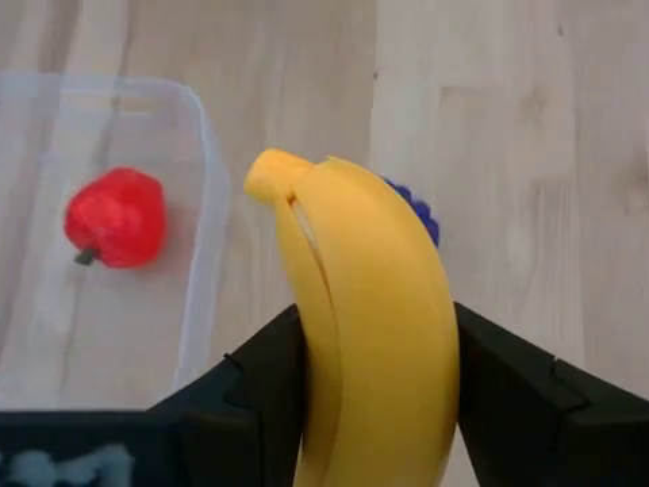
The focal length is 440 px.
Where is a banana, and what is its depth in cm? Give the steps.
Location: (367, 277)
Endpoints: (303, 325), (451, 299)
Span in the image = √((451 - 303)² + (325 - 299)²) = 150 px
Real span ≈ 2.8 cm
Depth = focal length · real span / span in the image = 440 · 2.8 / 150 = 8.2 cm
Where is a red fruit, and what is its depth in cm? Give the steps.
Location: (115, 211)
Endpoints: (114, 169), (114, 267)
Span in the image = 267 - 169 = 98 px
Real span ≈ 5.8 cm
Depth = focal length · real span / span in the image = 440 · 5.8 / 98 = 26.0 cm
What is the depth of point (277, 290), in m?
0.287
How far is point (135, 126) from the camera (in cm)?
31.7
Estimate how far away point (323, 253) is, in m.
0.079
